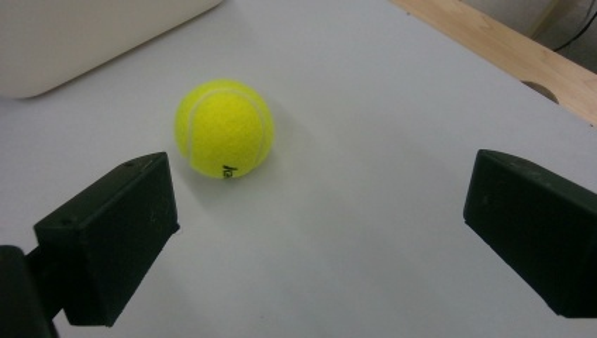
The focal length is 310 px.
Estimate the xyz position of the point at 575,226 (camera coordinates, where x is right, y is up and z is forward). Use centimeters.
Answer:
(5.7, -1.2, 6.3)

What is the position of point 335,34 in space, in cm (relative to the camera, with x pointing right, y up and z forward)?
(3.9, 13.9, 31.6)

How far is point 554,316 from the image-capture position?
19.0 cm

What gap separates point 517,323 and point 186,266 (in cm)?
21.1

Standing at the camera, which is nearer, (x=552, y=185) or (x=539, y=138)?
(x=552, y=185)

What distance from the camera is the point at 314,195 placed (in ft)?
0.74

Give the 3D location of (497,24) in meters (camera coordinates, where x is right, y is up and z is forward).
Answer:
(0.236, 0.170, 0.358)

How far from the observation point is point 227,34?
31.2cm

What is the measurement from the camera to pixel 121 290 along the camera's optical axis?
6.8 centimetres

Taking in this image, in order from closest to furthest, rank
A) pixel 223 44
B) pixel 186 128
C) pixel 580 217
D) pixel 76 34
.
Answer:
1. pixel 580 217
2. pixel 186 128
3. pixel 76 34
4. pixel 223 44

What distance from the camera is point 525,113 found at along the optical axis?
26.9 centimetres

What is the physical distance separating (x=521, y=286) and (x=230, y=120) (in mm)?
214

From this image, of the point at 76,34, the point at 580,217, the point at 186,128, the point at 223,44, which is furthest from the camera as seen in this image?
the point at 223,44

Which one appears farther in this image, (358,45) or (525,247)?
(358,45)

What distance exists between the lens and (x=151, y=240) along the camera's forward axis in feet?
0.26

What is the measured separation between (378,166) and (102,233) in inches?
8.10

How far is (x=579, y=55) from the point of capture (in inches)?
44.22

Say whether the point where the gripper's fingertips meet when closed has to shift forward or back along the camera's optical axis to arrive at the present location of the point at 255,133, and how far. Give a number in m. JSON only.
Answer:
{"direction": "forward", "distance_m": 0.078}

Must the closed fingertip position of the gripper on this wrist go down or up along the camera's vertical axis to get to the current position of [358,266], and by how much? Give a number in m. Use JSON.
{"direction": "down", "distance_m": 0.059}

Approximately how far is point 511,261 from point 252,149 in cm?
14.6

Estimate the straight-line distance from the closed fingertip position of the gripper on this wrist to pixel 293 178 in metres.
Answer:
0.12

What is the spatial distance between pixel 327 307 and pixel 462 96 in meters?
0.22

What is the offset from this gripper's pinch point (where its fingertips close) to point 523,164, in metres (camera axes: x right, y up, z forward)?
(0.051, 0.008, -0.032)

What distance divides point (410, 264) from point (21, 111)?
1.096 feet

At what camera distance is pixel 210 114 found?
0.593 feet

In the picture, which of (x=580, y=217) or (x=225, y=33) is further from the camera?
(x=225, y=33)

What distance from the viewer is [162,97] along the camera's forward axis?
269 mm
